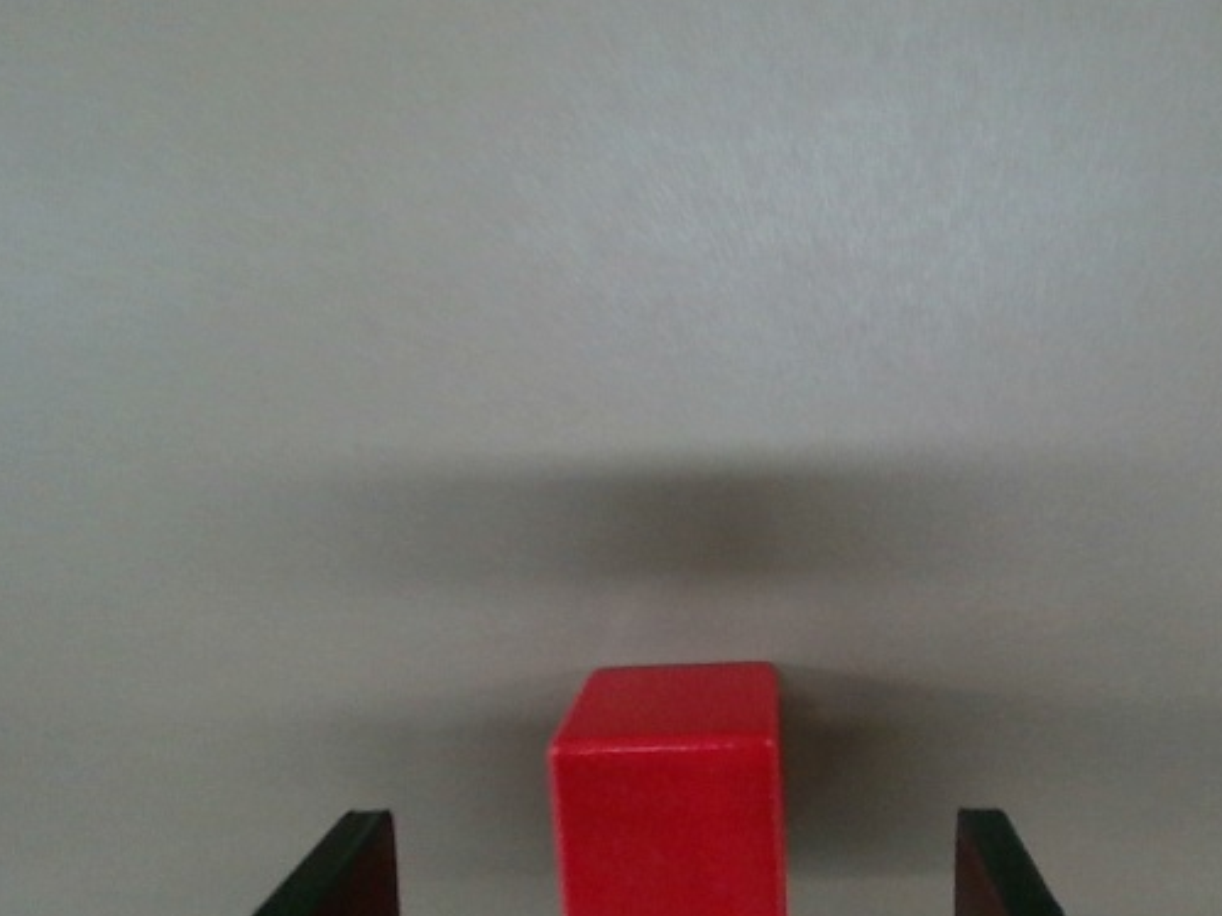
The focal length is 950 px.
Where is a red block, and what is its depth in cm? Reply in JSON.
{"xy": [667, 787], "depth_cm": 19.7}
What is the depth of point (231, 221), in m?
0.236
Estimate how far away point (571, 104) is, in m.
0.230
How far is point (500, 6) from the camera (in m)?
0.228
